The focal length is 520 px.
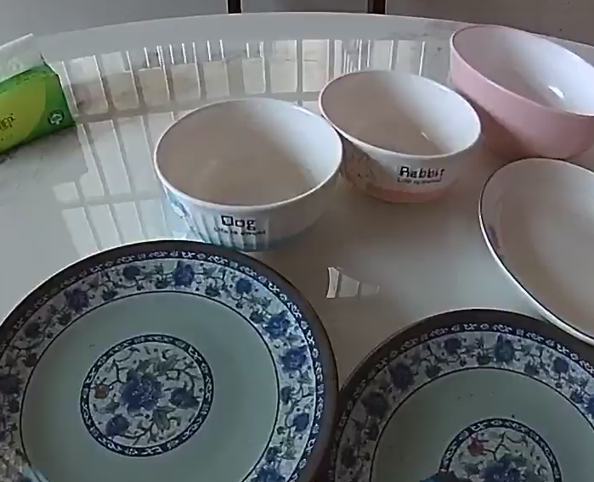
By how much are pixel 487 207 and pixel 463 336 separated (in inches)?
4.18

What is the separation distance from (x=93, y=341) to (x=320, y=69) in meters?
0.373

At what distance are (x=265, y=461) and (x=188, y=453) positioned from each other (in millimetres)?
40

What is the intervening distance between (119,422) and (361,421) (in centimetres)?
12.5

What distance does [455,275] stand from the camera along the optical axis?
0.337 m

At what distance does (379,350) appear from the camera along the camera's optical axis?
0.875 ft

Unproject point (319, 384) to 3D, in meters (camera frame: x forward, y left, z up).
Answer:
(0.251, -0.012, -0.070)

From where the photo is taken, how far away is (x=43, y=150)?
16.84 inches

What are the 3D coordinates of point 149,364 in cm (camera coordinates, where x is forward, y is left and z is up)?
(27.2, 8.0, -6.8)

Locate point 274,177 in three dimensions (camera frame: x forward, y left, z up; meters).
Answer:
(0.374, 0.016, 0.046)

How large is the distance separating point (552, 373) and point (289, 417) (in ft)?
0.520

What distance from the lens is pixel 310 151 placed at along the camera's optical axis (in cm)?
35.8

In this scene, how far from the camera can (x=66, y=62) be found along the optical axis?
1.816ft

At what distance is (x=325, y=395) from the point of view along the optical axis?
243mm

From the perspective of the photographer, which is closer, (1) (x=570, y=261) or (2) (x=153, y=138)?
(1) (x=570, y=261)

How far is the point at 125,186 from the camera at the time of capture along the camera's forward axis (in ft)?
1.278

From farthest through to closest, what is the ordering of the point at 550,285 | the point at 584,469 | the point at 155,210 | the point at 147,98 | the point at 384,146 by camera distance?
the point at 147,98, the point at 384,146, the point at 155,210, the point at 550,285, the point at 584,469

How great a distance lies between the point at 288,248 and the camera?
1.133ft

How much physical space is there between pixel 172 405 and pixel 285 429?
0.203 feet

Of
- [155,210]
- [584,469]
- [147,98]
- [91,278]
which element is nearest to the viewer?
[584,469]

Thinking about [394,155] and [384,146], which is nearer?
[394,155]

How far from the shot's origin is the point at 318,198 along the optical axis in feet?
0.986

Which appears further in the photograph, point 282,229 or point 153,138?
point 153,138
